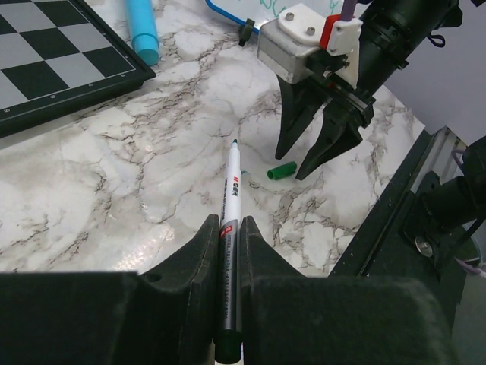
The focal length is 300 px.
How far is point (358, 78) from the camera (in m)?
0.255
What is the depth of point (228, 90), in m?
0.391
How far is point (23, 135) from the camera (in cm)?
24.2
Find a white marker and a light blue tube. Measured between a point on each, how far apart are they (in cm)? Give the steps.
White marker: pixel (226, 338), depth ≈ 8.9 cm
Light blue tube: pixel (142, 28), depth ≈ 33.1 cm
Offset in the image plane ≈ 24.9 cm
Depth offset = 33.1 - 8.9 = 24.2 cm
Distance = √(offset in the image plane² + depth offset²) = √(24.9² + 24.2²) = 34.7 cm
